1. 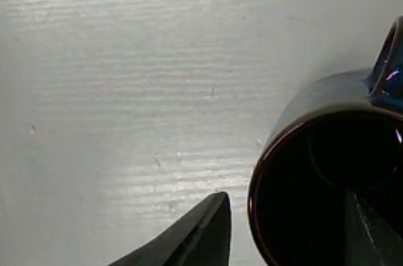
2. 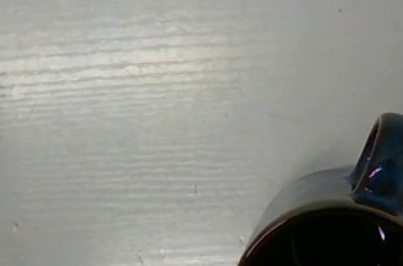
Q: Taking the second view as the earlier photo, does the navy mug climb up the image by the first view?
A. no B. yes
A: B. yes
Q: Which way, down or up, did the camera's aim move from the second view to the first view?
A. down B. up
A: A. down
